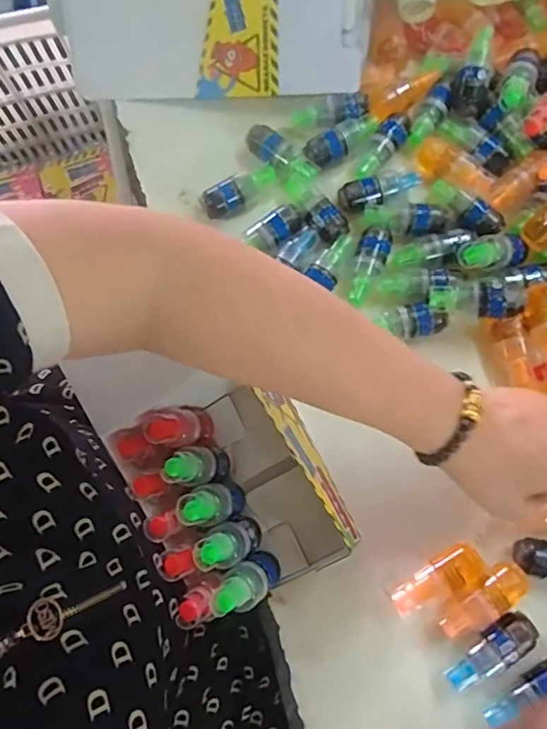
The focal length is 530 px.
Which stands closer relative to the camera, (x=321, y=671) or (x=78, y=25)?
(x=321, y=671)

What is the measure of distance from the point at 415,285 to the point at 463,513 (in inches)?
8.06

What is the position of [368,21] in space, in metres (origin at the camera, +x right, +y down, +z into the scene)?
(0.098, -0.352, 0.548)

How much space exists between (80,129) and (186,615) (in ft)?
2.431

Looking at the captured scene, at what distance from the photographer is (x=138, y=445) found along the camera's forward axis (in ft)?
1.386

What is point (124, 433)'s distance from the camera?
43.0 cm

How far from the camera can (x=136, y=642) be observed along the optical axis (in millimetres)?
297

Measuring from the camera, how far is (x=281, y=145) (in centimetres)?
51.0

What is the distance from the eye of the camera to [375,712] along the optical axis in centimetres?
42.9

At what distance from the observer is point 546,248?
48.5 centimetres

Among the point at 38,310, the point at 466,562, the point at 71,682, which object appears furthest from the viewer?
the point at 466,562

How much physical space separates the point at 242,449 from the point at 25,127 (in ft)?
2.106

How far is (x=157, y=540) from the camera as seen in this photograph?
39.8cm

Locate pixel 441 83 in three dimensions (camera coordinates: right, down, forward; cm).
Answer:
(16.5, -27.7, 52.5)

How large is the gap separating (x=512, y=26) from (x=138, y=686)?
2.174 ft

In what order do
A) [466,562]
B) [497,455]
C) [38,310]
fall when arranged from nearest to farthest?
1. [38,310]
2. [497,455]
3. [466,562]

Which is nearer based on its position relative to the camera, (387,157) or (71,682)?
(71,682)

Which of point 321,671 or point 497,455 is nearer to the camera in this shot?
point 497,455

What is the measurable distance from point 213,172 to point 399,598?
0.438 m

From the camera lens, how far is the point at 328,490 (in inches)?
16.38

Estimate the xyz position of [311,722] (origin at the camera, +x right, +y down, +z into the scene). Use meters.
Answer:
(0.030, 0.286, 0.425)

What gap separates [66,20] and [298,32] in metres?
0.248

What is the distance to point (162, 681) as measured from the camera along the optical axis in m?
0.302
